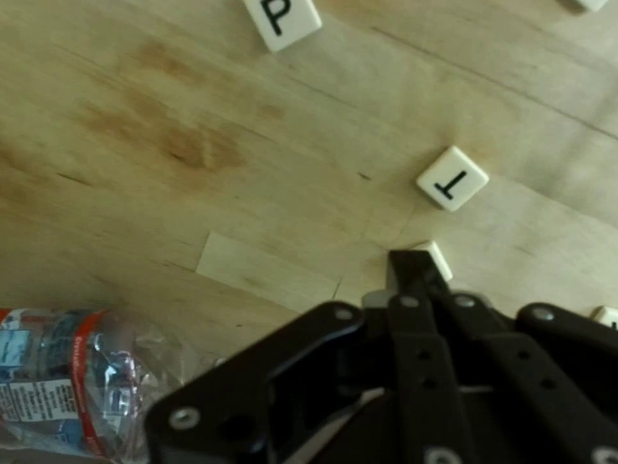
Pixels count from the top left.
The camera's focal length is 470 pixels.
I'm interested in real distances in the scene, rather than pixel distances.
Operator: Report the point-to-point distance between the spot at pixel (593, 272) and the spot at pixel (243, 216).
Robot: Approximately 14.1 centimetres
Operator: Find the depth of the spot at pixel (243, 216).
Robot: Approximately 18.9 centimetres
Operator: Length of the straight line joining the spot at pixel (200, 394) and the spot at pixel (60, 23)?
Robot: Approximately 13.7 centimetres
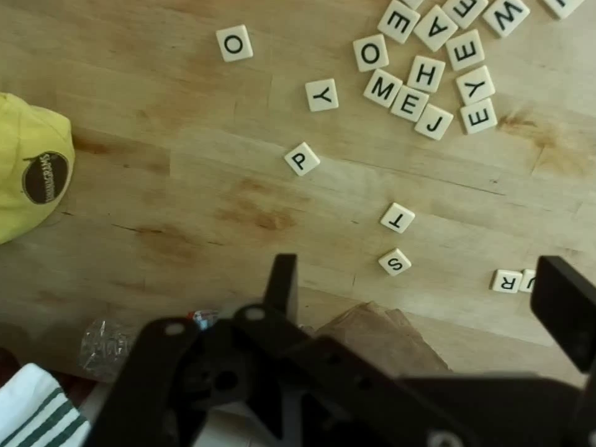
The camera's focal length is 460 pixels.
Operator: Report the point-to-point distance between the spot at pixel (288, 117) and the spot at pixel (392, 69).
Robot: Approximately 7.4 centimetres
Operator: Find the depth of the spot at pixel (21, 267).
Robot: Approximately 41.8 centimetres
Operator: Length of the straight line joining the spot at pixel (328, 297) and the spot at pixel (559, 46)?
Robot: Approximately 24.0 centimetres
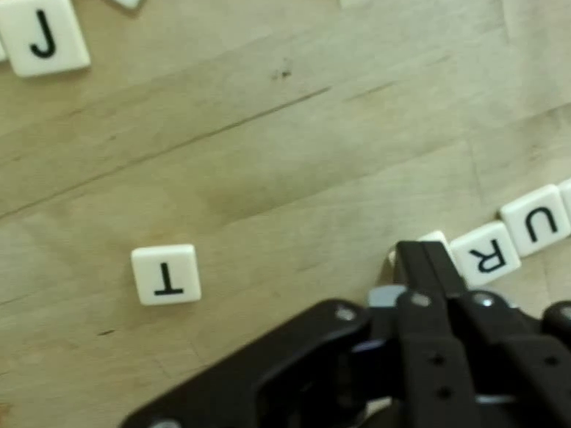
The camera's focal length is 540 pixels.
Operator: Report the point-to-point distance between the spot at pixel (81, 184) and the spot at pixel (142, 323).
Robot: Approximately 5.0 centimetres
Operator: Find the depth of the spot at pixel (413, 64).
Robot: Approximately 14.7 centimetres
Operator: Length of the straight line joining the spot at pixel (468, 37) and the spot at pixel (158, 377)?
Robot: Approximately 14.6 centimetres
